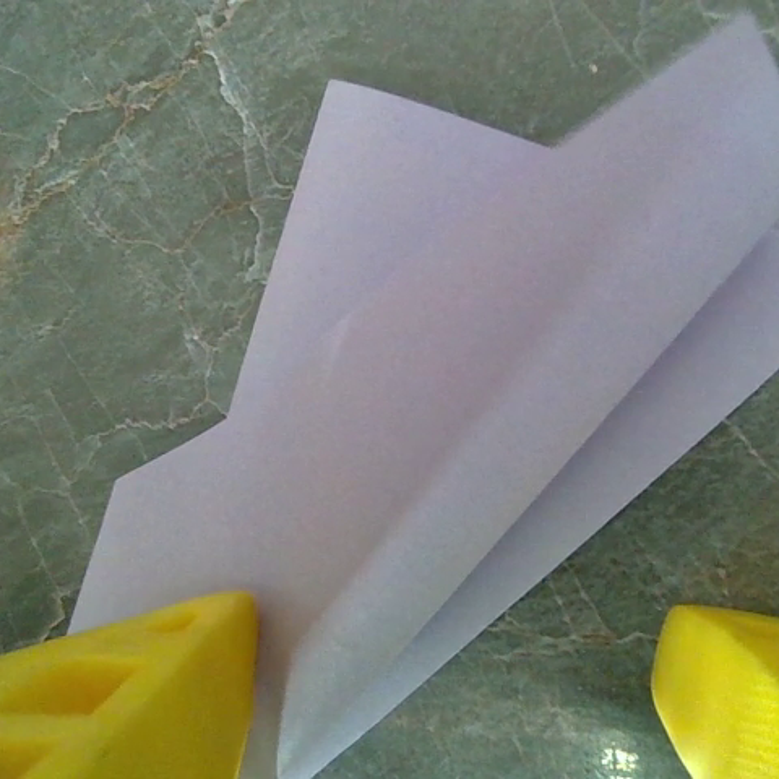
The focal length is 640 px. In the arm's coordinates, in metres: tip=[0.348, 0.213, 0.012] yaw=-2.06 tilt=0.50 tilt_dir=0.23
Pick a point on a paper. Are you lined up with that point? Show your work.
Paper: pixel (494, 390)
Where the gripper would land: (477, 613)
Gap right in the picture ≈ 0.004 m
Gap up in the picture ≈ 0.035 m
Picture right, in the arm's axes = (cos(yaw), sin(yaw)) = (cos(-2.06), sin(-2.06)) = (-0.470, -0.883)
Picture up, in the arm's axes = (-sin(yaw), cos(yaw)) = (0.883, -0.470)
Move = gap right × picture right + gap up × picture up = 0.004 × (-0.470, -0.883) + 0.035 × (0.883, -0.470) = (0.029, -0.020) m
Target = tip + move = (0.348, 0.213) + (0.029, -0.020) = (0.377, 0.193) m
Distance to move = √(0.029² + (-0.020)²) = 0.035 m
Lined up (within 0.02 m)? 0.035 ≥ 0.02, so no
